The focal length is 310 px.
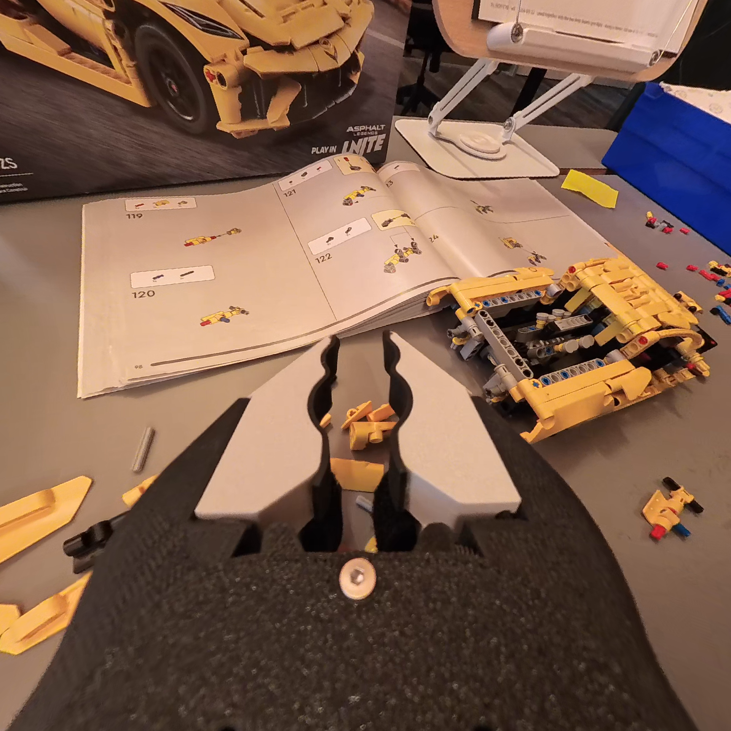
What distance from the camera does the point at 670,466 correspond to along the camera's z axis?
0.215 metres

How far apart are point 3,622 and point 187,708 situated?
15.6 centimetres

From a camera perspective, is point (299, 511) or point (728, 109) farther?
point (728, 109)

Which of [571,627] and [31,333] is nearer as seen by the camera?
[571,627]

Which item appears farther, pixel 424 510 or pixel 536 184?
pixel 536 184

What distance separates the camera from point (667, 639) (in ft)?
0.516

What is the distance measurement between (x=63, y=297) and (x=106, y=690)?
0.835ft

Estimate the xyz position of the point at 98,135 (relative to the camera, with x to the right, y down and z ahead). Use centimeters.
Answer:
(-20.7, -17.8, 23.7)

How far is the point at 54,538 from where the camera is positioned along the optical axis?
0.138 meters

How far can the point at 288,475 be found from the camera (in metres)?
0.071

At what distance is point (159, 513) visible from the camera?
6.3 centimetres

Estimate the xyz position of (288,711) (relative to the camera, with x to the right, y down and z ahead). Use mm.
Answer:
(-10, 42, 38)

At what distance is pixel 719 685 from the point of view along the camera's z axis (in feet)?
0.492

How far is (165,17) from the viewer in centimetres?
21.2

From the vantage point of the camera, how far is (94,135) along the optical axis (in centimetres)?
23.6

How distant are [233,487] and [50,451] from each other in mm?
160

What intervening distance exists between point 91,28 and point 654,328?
16.04 inches

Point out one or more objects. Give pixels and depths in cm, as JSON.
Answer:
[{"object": "half-built yellow car model", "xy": [573, 340], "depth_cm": 20.9}, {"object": "grey axle", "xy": [143, 448], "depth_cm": 16.1}, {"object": "open instruction booklet", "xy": [257, 269], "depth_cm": 24.6}]
